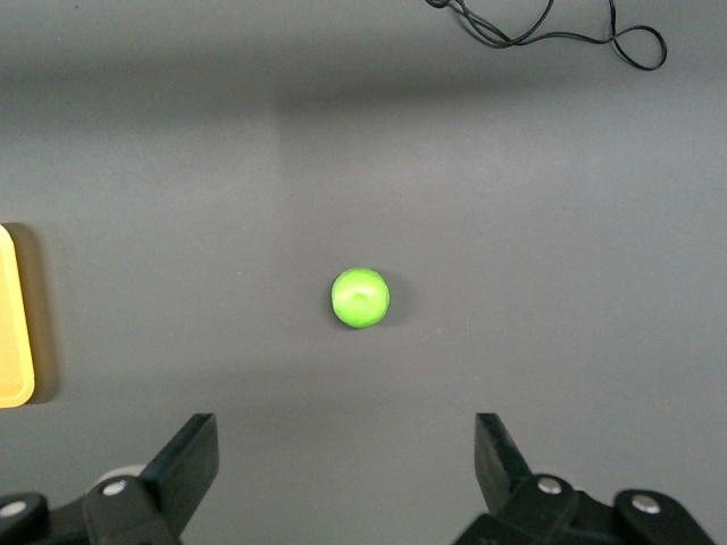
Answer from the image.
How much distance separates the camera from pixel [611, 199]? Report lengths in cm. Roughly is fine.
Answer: 60 cm
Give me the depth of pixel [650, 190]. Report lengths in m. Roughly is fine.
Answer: 0.60 m
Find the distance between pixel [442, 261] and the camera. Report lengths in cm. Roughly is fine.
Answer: 61 cm
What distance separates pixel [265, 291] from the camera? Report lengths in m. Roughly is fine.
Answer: 0.62 m
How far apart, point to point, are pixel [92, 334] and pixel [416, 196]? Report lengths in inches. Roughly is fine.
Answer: 20 in
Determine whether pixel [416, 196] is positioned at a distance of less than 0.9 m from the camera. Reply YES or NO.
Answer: YES
